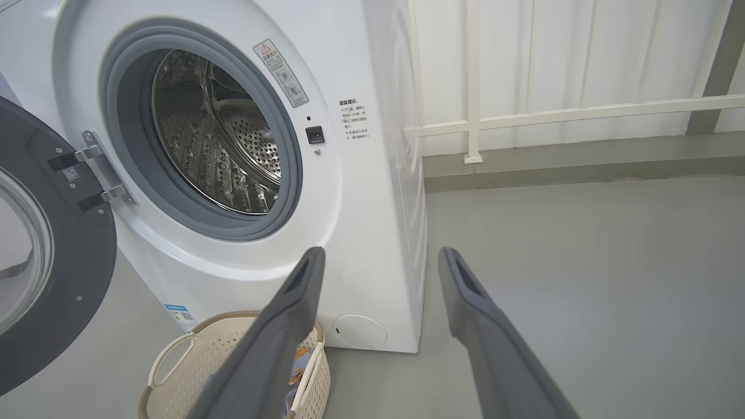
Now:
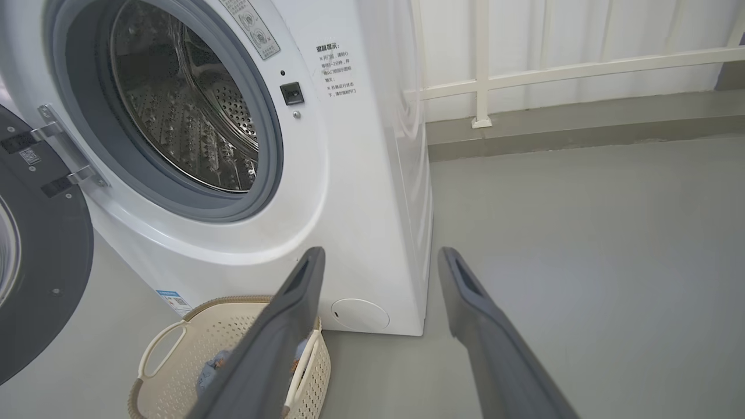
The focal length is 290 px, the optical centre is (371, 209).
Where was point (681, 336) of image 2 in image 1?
[652, 357]
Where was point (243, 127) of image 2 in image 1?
[256, 155]
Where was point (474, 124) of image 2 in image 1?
[466, 160]
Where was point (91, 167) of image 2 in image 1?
[123, 187]
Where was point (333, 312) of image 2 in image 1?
[335, 328]
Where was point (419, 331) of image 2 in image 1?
[414, 349]
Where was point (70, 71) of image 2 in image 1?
[118, 104]
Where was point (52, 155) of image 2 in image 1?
[90, 174]
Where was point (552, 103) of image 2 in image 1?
[537, 143]
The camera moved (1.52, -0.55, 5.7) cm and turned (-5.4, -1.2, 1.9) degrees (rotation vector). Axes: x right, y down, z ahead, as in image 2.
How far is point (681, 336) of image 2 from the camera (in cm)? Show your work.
Match in image 1: (652, 357)
Lens distortion: too large to triangulate
Depth by eye ~ 43.0 cm
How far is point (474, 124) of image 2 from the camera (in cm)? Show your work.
Match in image 1: (466, 160)
Lens distortion: small
Corrected for the turn = (466, 160) rotated by (5.4, 1.2, -1.9) degrees = (473, 128)
Shift in y = 128 - 124 = 4 px, too small to triangulate
Depth by eye ~ 105.4 cm
